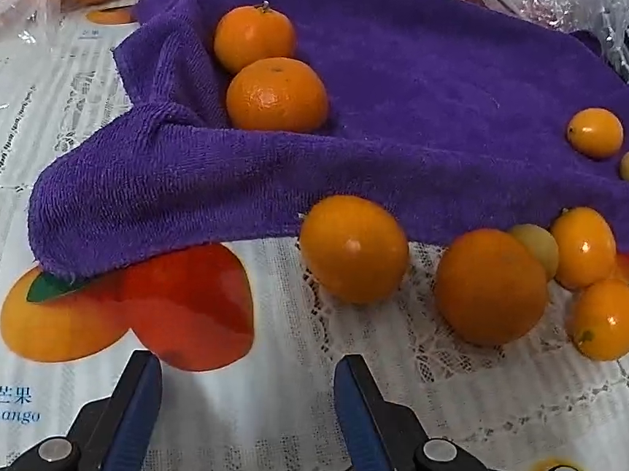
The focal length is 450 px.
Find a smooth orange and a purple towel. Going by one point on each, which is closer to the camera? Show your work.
Smooth orange: at (275, 92), depth ≈ 16.8 cm
Purple towel: at (453, 101), depth ≈ 23.0 cm
Depths: 16.8 < 23.0
Closer to the camera: smooth orange
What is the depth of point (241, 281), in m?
0.147
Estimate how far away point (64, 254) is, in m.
0.139
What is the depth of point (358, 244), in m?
0.129
